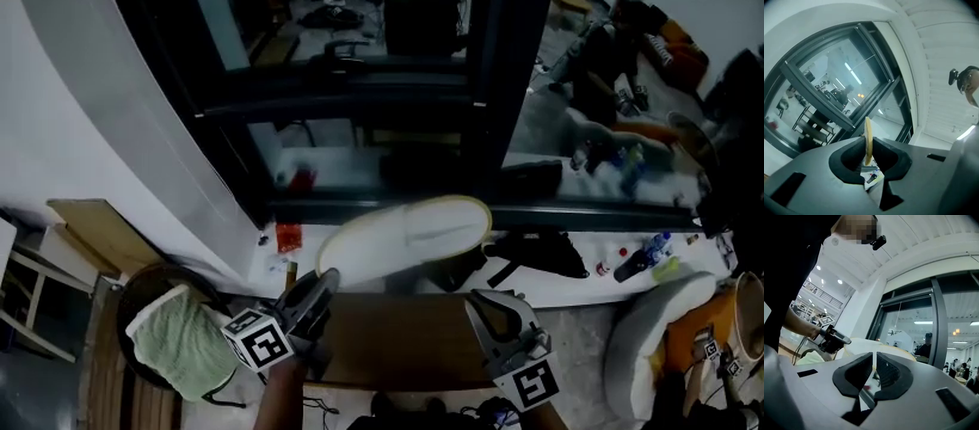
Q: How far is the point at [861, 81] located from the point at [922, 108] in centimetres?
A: 202.4 centimeters
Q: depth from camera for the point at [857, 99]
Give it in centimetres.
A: 73.7 centimeters
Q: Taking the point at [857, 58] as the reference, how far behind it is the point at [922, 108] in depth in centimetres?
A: 106.5 centimeters
